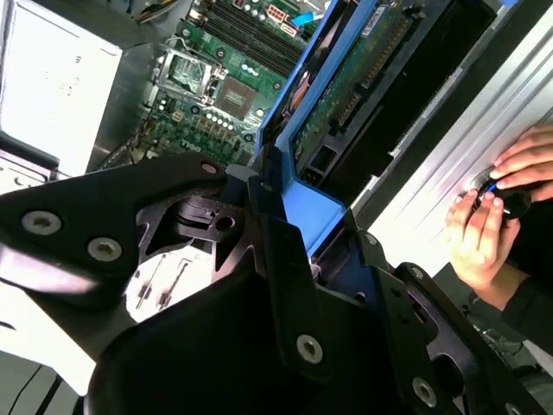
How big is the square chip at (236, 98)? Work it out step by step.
True span ≈ 4.1 cm
Endpoints: (219, 90), (250, 105)
Span in the image = √((250 - 219)² + (105 - 90)²) = 34 px
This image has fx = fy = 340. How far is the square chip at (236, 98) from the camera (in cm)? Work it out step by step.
Depth = focal length · true span / span in the image = 340 · 4.1 / 34 = 41.0 cm
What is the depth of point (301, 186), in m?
0.130
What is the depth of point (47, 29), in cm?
25.4
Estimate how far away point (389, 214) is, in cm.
52.7
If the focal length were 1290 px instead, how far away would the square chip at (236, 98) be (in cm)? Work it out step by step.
Depth = focal length · true span / span in the image = 1290 · 4.1 / 34 = 155.6 cm
